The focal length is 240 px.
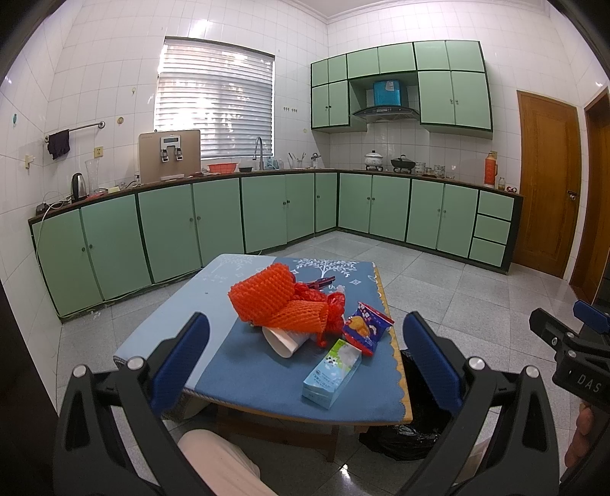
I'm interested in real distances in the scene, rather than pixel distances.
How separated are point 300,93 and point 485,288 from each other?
3168mm

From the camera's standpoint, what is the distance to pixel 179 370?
0.078 meters

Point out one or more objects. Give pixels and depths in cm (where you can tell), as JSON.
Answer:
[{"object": "red mesh bag", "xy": [332, 309]}, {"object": "blue scalloped cloth", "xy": [244, 366], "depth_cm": 36.3}, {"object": "blue-and-red snack packet", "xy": [366, 328], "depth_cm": 43.0}, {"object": "pale blue carton", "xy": [332, 374], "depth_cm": 33.4}, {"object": "low wooden table", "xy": [403, 398], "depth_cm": 29.0}]

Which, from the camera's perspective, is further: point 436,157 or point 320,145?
point 320,145

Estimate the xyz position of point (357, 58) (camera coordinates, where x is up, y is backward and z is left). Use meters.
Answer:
(2.440, -2.168, -0.632)

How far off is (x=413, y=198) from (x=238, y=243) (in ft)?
5.953

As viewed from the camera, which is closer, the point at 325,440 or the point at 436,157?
the point at 325,440

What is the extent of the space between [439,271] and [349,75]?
255.7 centimetres

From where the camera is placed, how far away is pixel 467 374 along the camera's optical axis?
0.062 metres

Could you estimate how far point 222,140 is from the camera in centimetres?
216.4

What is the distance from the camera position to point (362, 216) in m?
2.763

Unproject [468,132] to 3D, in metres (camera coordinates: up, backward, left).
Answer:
(1.289, -1.851, -1.743)

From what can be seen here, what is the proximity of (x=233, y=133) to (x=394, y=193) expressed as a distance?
187.8 centimetres

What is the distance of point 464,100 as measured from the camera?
1.589 m

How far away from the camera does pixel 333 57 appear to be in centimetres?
236.3

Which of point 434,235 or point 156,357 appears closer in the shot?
point 156,357

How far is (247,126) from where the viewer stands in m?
2.330

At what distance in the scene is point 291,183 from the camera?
2.291 m
